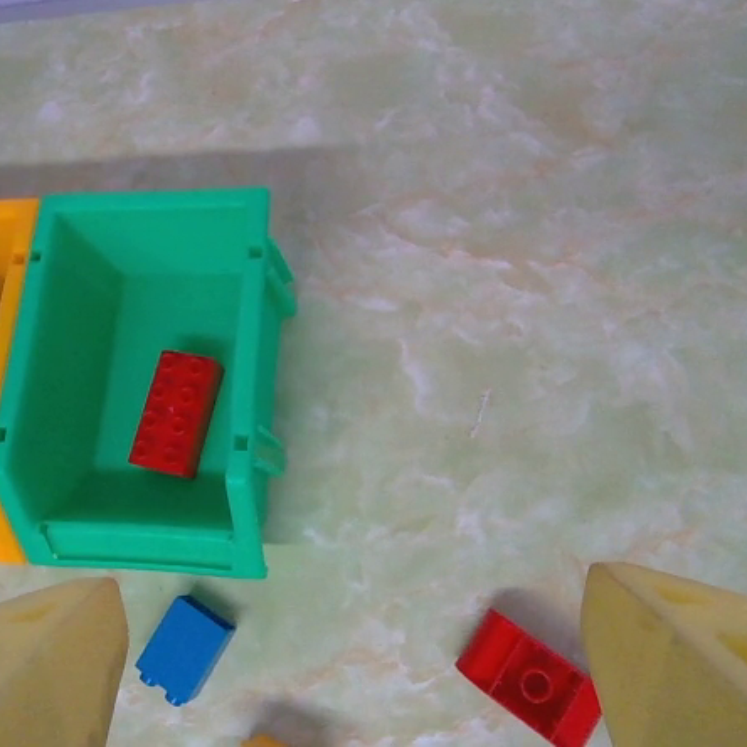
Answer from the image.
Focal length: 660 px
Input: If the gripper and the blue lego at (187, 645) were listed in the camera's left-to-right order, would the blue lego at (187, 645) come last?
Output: No.
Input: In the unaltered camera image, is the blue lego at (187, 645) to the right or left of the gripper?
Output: Left.
